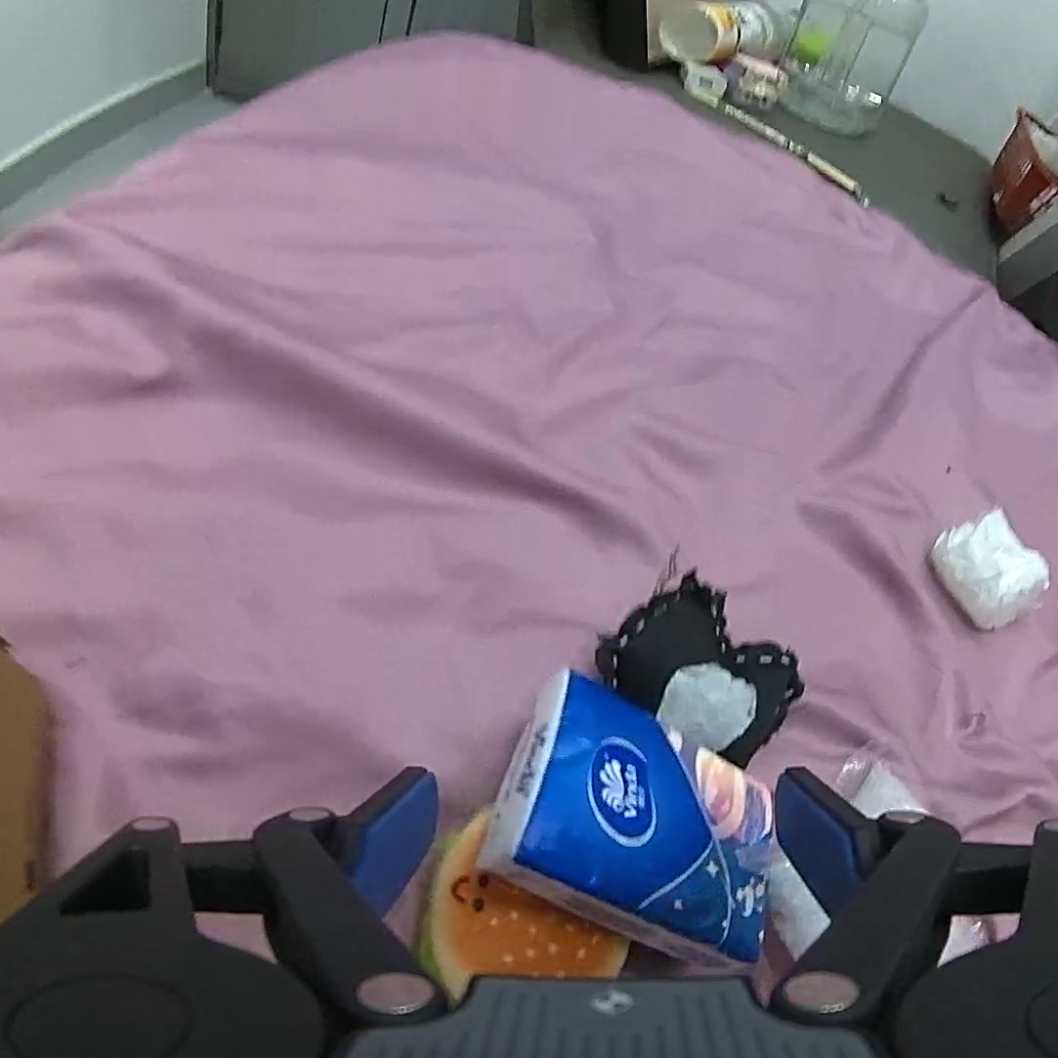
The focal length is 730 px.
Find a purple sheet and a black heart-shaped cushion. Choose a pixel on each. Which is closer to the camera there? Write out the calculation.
Purple sheet: at (421, 396), depth ≈ 22.9 cm
Black heart-shaped cushion: at (697, 650), depth ≈ 19.3 cm
Comparison: 19.3 < 22.9
Answer: black heart-shaped cushion
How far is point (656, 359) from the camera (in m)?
0.278
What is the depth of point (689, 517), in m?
0.246
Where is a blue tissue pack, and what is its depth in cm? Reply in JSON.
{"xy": [627, 817], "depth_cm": 15.2}
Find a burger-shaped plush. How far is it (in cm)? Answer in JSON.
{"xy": [511, 922], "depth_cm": 15.2}
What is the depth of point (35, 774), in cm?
13.8
